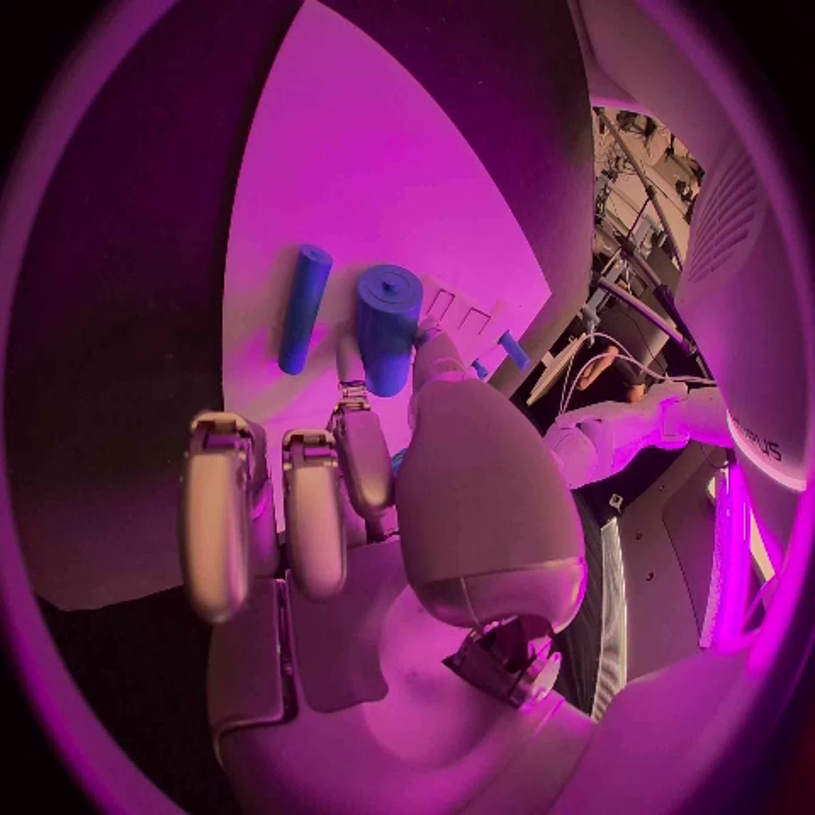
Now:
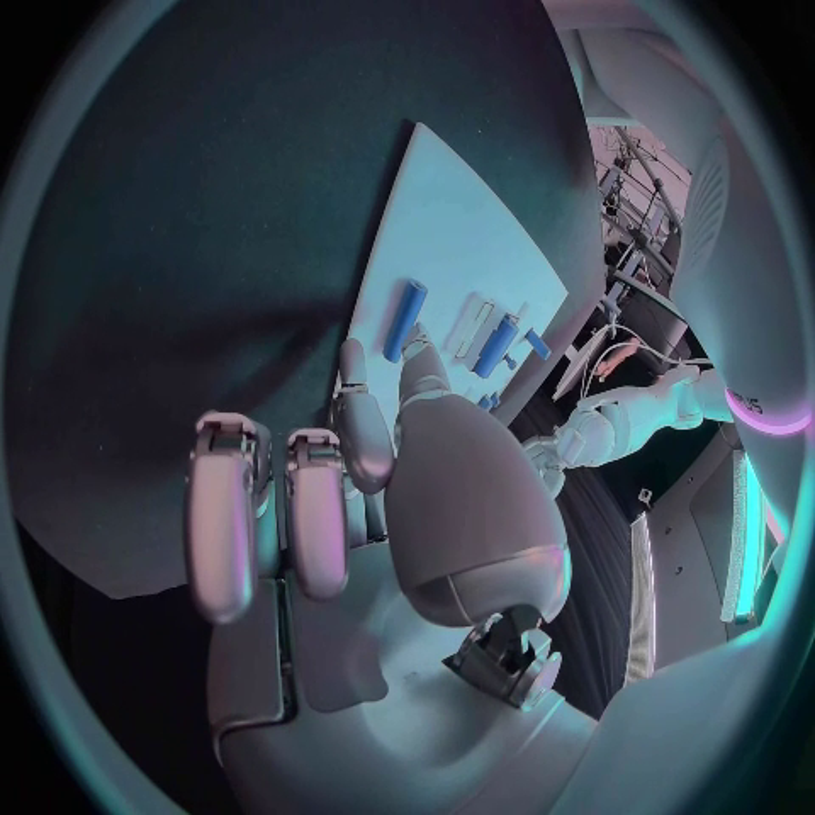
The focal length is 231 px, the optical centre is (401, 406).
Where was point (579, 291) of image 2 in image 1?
[563, 294]
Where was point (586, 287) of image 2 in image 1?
[570, 291]
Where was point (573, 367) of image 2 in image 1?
[548, 374]
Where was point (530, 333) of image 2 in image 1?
[505, 337]
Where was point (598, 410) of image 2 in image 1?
[579, 427]
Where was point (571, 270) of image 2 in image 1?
[556, 269]
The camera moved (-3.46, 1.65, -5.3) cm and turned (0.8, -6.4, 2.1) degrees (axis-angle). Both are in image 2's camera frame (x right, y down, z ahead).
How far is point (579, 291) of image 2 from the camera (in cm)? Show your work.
In image 1: (563, 294)
Lens distortion: too large to triangulate
Depth ≈ 36.7 cm
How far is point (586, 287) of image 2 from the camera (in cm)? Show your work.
In image 1: (570, 291)
Lens distortion: too large to triangulate
Depth ≈ 38.1 cm
